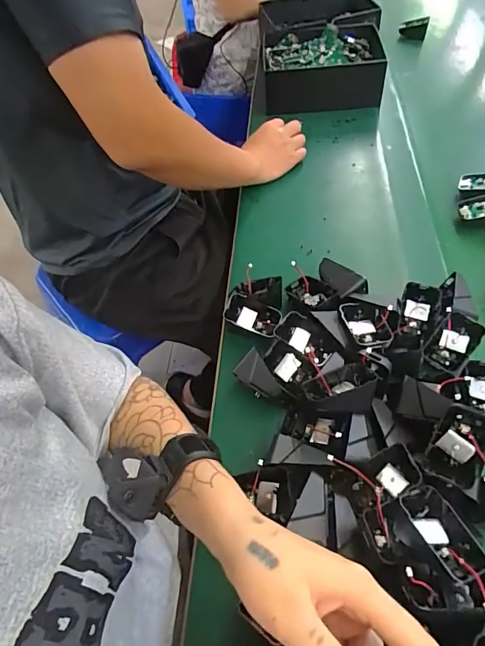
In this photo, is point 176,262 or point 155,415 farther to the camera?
point 176,262

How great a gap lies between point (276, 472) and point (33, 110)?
19.65 inches

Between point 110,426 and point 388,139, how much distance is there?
722mm

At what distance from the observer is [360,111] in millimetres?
852

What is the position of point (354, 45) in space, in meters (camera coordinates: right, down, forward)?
(0.238, -0.592, 0.901)

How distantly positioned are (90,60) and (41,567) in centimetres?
48.9

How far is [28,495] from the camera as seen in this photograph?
0.23 m

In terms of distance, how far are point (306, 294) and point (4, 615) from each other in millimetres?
444

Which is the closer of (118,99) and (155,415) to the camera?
(155,415)

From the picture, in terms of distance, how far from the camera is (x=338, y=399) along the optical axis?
40.3cm

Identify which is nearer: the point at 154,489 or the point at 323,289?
the point at 154,489

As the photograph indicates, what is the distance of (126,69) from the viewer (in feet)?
1.57

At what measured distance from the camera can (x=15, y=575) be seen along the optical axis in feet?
0.70

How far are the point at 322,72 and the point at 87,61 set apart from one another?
1.738 ft

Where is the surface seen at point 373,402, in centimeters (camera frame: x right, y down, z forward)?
(13.4, 8.2, 43.4)

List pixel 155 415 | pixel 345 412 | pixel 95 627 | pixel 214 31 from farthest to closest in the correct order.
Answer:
pixel 214 31, pixel 345 412, pixel 155 415, pixel 95 627

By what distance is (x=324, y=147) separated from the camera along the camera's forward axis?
31.23 inches

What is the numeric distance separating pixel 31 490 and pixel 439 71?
4.656 feet

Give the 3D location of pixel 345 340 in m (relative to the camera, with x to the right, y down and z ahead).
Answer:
(0.117, 0.020, 0.483)

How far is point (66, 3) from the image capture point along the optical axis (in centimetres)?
44.5

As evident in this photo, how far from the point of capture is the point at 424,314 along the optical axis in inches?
20.29

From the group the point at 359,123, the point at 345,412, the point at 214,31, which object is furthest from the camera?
the point at 214,31

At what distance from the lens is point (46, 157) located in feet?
1.81
